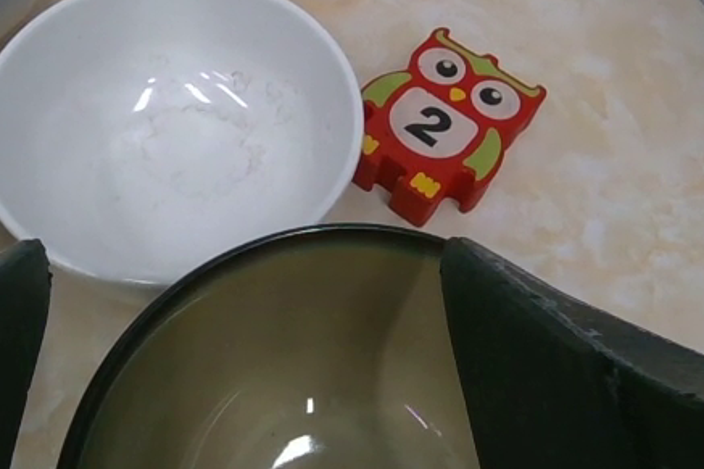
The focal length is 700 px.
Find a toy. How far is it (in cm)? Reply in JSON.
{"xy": [451, 108], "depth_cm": 24.7}
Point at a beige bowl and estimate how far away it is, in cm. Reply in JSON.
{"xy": [271, 426], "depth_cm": 18.9}
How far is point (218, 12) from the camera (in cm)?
23.5
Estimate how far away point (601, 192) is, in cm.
25.2
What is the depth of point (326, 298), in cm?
17.2
